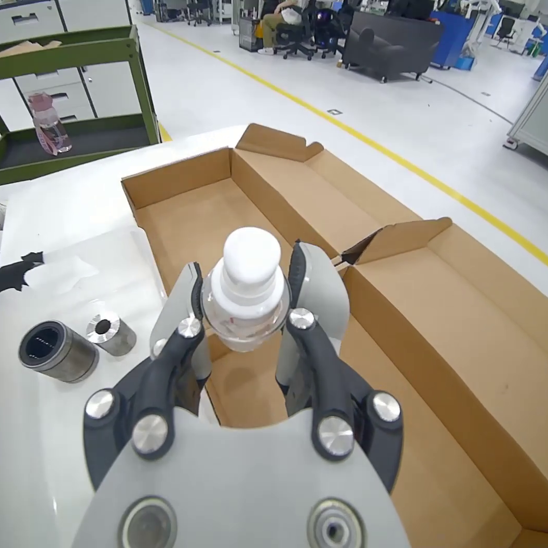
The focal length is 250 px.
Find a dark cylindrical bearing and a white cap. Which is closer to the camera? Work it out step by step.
Dark cylindrical bearing: pixel (42, 351), depth ~ 26.7 cm
White cap: pixel (247, 278), depth ~ 7.9 cm
Depths: 7.9 < 26.7
Closer to the camera: white cap
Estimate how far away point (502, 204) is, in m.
1.46
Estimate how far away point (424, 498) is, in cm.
21.6
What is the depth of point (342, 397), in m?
0.07
